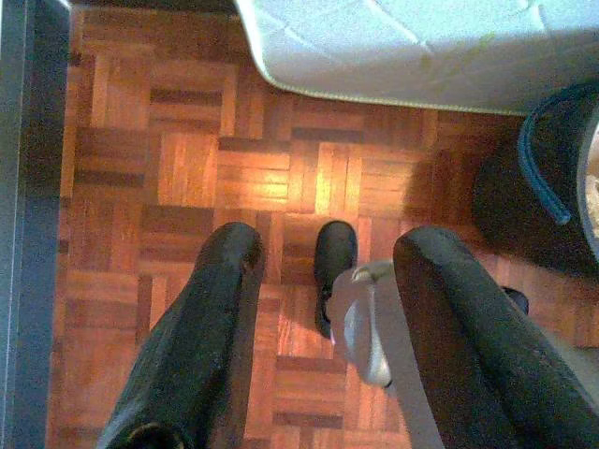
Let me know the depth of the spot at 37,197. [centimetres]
Estimated at 61 cm.
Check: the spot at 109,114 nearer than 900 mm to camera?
Yes
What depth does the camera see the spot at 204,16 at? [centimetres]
The depth is 65 cm.
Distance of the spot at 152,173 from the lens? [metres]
Approximately 0.66 m.
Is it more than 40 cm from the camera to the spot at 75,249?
Yes
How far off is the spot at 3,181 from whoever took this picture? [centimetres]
Approximately 56 cm.
